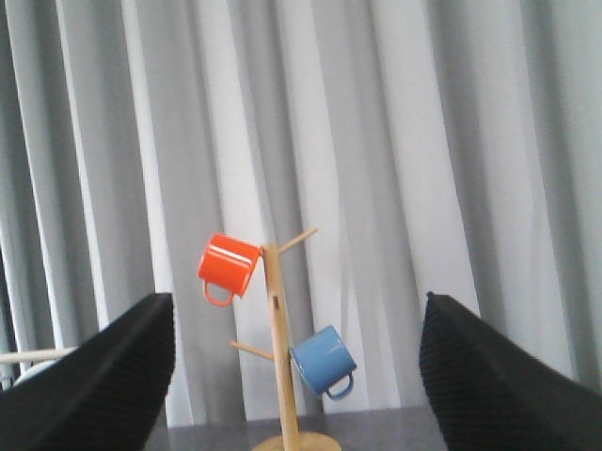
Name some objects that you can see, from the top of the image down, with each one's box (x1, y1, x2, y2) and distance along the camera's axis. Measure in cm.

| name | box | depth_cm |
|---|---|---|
| gray curtain | [0, 0, 602, 426] | 76.3 |
| wooden mug tree | [230, 227, 341, 451] | 62.4 |
| orange mug | [198, 233, 261, 306] | 61.3 |
| blue mug | [290, 326, 356, 400] | 60.7 |

